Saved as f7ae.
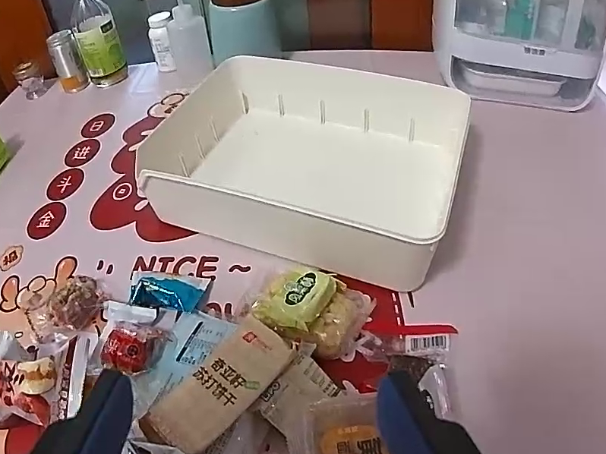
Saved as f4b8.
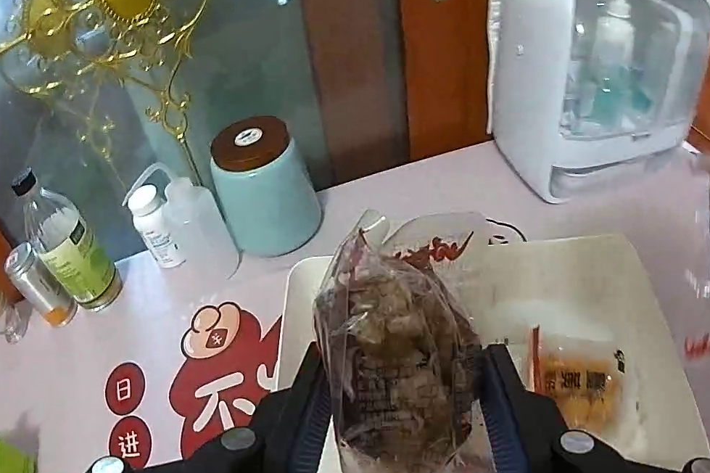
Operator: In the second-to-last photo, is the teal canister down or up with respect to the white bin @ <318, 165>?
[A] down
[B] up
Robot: B
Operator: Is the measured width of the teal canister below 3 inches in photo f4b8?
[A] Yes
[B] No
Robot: B
